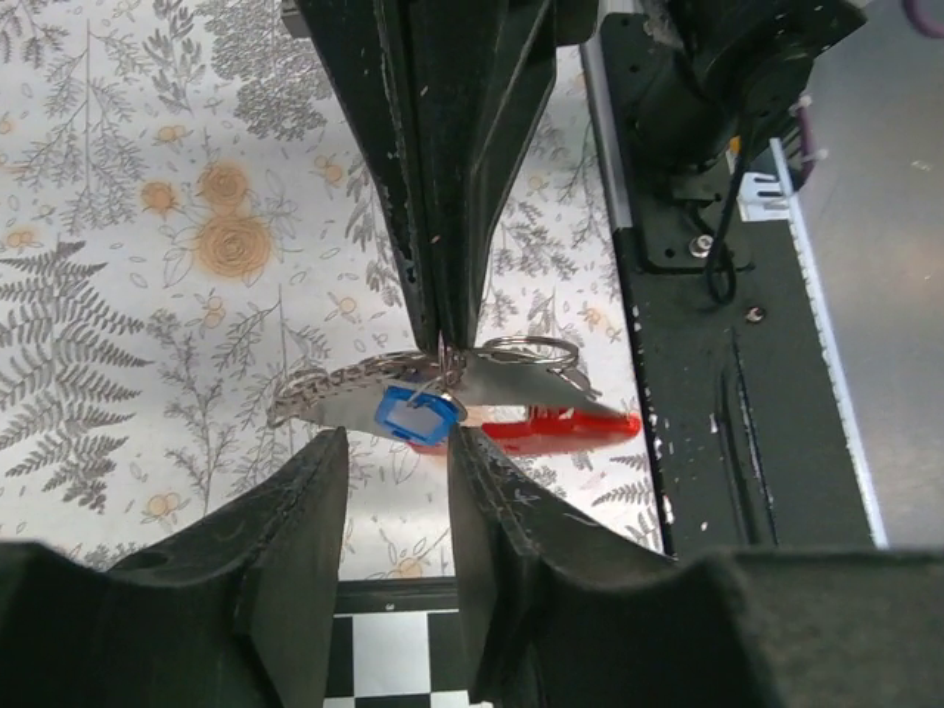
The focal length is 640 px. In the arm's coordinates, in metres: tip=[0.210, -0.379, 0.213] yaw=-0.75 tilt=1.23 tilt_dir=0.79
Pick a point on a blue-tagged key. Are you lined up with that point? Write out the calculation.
Blue-tagged key: at (419, 416)
Where the gripper would land if lowered vertically: (391, 445)
Offset right in the image ≈ 0.007 m
Offset up in the image ≈ 0.008 m
Image right, in the arm's axes = (cos(yaw), sin(yaw)) = (cos(-0.75), sin(-0.75)) = (0.732, -0.682)
Image up, in the arm's axes = (-sin(yaw), cos(yaw)) = (0.682, 0.732)
Move = offset right * image right + offset up * image up = 0.007 * (0.732, -0.682) + 0.008 * (0.682, 0.732) = (0.011, 0.001) m
New position = tip + move = (0.210, -0.379) + (0.011, 0.001) = (0.221, -0.378) m
Distance to move = sqrt(0.011^2 + 0.001^2) = 0.011 m
Lined up (within 0.02 m)? 0.011 < 0.02, so yes
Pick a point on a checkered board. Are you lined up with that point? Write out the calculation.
Checkered board: at (397, 648)
Where the gripper would land if lowered vertically: (391, 445)
Offset right in the image ≈ 0.016 m
Offset up in the image ≈ -0.058 m
Image right, in the arm's axes = (cos(yaw), sin(yaw)) = (cos(-0.75), sin(-0.75)) = (0.732, -0.682)
Image up, in the arm's axes = (-sin(yaw), cos(yaw)) = (0.682, 0.732)
Move = offset right * image right + offset up * image up = 0.016 * (0.732, -0.682) + (-0.058) * (0.682, 0.732) = (-0.028, -0.053) m
New position = tip + move = (0.210, -0.379) + (-0.028, -0.053) = (0.182, -0.432) m
Distance to move = sqrt((-0.028)^2 + (-0.053)^2) = 0.060 m
Lined up (within 0.02 m)? 0.060 >= 0.02, so no
